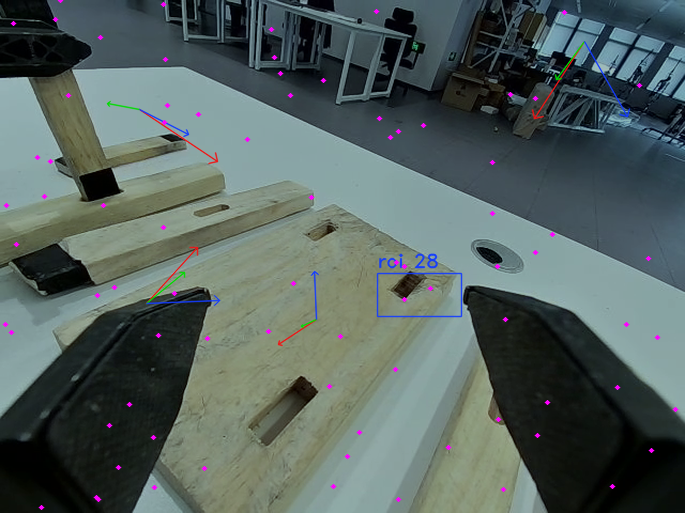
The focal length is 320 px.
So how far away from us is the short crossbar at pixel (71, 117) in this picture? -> 21.7 centimetres.
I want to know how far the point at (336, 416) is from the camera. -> 16.1 centimetres.
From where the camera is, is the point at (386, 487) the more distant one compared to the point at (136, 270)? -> No.
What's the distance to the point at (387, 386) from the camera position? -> 20.9 centimetres.
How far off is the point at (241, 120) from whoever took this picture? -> 51.2 centimetres.
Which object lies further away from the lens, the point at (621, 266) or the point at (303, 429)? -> The point at (621, 266).
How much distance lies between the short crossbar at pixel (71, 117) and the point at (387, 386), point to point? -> 27.6 centimetres.
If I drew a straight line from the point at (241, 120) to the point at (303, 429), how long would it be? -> 49.9 centimetres.
